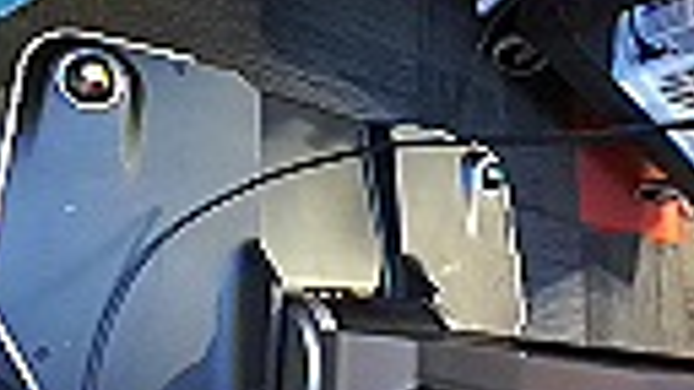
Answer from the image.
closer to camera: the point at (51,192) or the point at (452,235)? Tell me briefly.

The closer one is the point at (51,192).

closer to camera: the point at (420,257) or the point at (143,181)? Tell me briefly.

The closer one is the point at (143,181).

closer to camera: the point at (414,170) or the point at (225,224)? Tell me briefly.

The closer one is the point at (225,224).

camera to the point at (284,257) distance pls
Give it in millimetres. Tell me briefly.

Approximately 530 mm.

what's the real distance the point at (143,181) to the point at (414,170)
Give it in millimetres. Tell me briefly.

I'd say 350 mm.

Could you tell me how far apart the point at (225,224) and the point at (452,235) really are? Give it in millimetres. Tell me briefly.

I get 327 mm.

